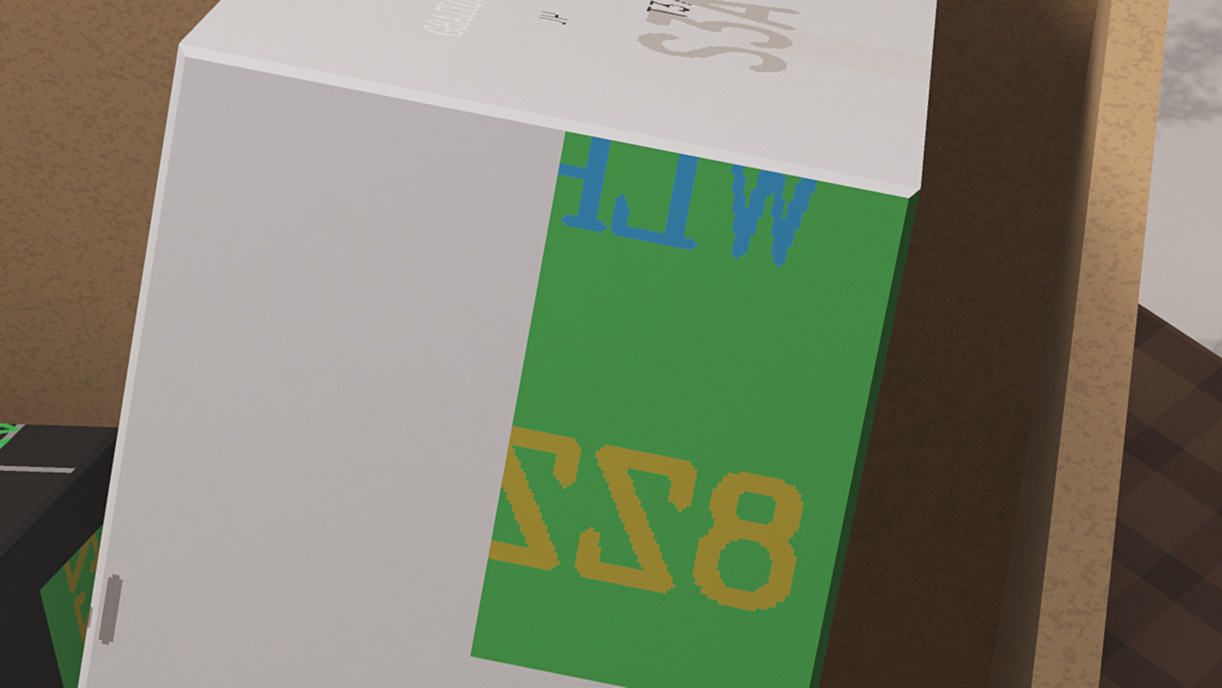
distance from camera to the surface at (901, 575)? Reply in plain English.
Along the camera's viewing axis, the surface at (901, 575) is 24.8 inches out.
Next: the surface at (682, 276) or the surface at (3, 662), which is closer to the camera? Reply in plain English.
Between the surface at (682, 276) and the surface at (3, 662), the one closer to the camera is the surface at (682, 276).
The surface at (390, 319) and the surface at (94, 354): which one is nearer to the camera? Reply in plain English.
Checking the surface at (390, 319) against the surface at (94, 354), the one with less depth is the surface at (390, 319).
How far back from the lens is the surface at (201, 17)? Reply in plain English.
The distance from the camera to the surface at (201, 17) comes out to 22.6 inches.
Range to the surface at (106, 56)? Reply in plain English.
In this image, the depth of the surface at (106, 56) is roughly 22.9 inches.
